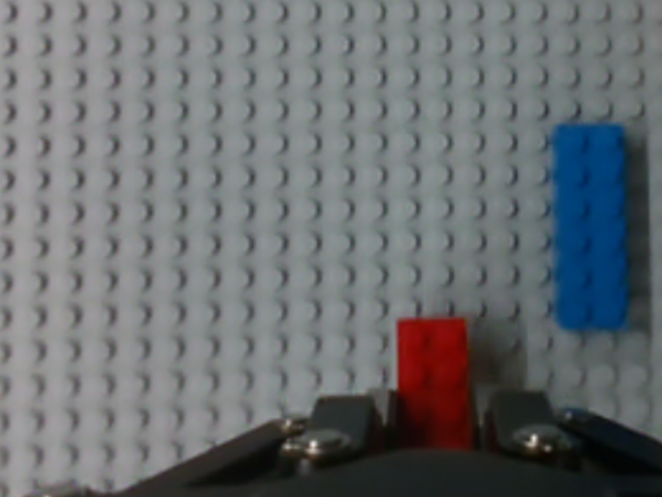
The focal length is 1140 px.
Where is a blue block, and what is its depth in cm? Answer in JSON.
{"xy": [589, 145], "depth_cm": 26.9}
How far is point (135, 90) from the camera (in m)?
0.272
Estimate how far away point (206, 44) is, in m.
0.273
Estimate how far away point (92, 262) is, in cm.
26.8
